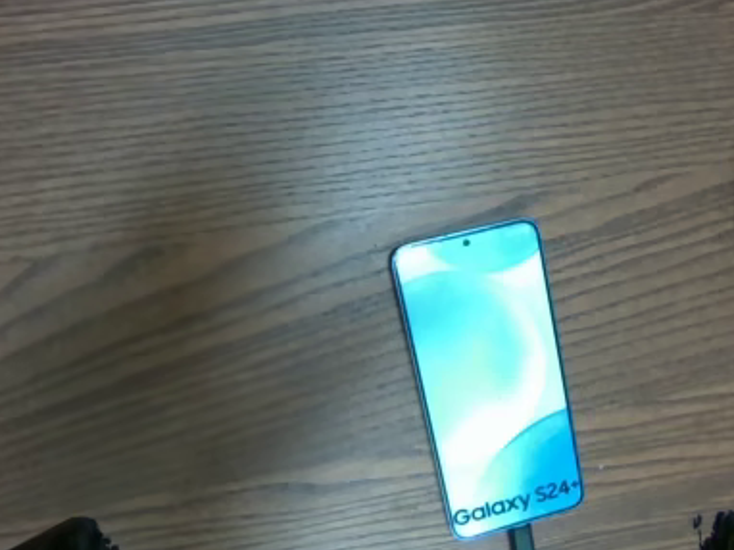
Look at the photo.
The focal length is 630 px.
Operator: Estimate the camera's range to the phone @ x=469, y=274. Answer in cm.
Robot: 31 cm
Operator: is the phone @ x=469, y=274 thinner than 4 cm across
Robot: nope
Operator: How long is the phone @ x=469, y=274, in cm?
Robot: 16 cm
